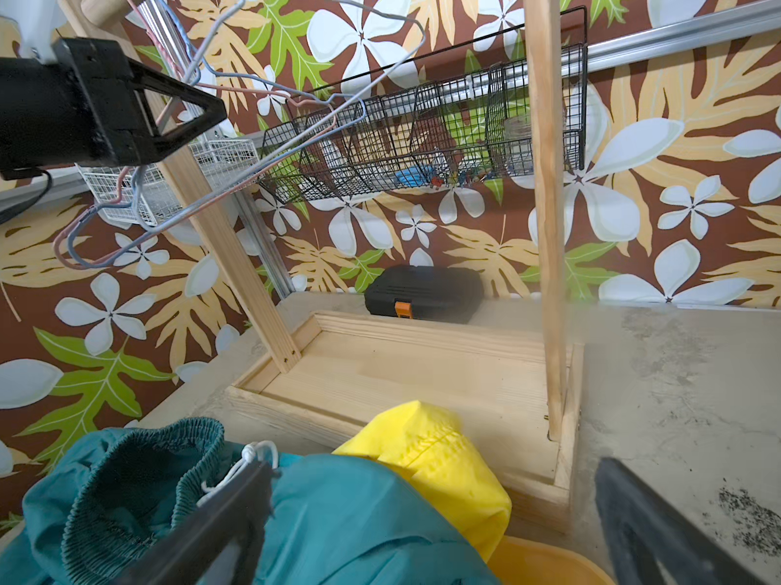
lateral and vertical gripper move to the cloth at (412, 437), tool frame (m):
left by 0.019, down by 0.151
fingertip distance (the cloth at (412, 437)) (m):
0.210
